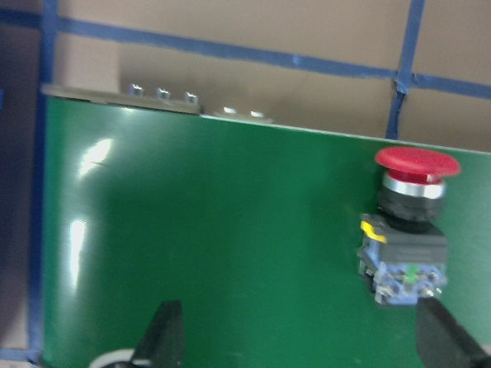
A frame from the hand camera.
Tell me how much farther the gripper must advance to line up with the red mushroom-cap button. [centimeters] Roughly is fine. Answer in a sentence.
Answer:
For the fingertips to be even with the red mushroom-cap button, the arm must advance 5 centimeters.
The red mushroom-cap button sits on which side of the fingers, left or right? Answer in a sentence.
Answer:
To bring the tool in line with the red mushroom-cap button, nudge it right.
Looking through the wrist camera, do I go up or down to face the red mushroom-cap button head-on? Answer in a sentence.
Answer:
To line up on the red mushroom-cap button, the camera view shows the gripper should go up.
